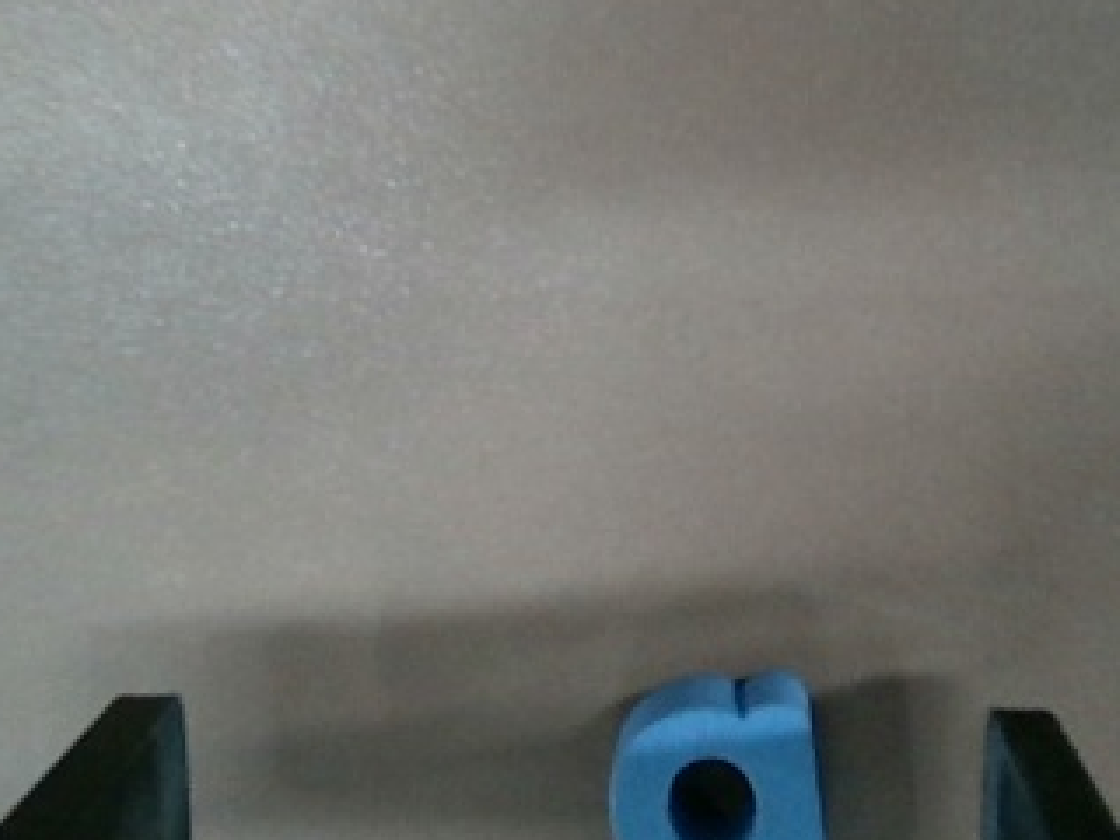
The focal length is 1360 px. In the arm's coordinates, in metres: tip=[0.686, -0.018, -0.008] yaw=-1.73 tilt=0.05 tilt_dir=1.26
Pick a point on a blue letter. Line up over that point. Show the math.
Blue letter: at (712, 803)
Where the gripper would land: (587, 773)
Gap right in the picture ≈ 0.015 m
Gap up in the picture ≈ -0.002 m
Picture right, in the arm's axes = (cos(yaw), sin(yaw)) = (cos(-1.73), sin(-1.73)) = (-0.159, -0.987)
Picture up, in the arm's axes = (-sin(yaw), cos(yaw)) = (0.987, -0.159)
Move = gap right · picture right + gap up · picture up = 0.015 · (-0.159, -0.987) + (-0.002) · (0.987, -0.159) = (-0.004, -0.014) m
New position = tip + move = (0.686, -0.018) + (-0.004, -0.014) = (0.682, -0.032) m
Length of the move = √((-0.004)² + (-0.014)²) = 0.015 m
Lined up already (within 0.02 m)? 0.015 < 0.02, so yes
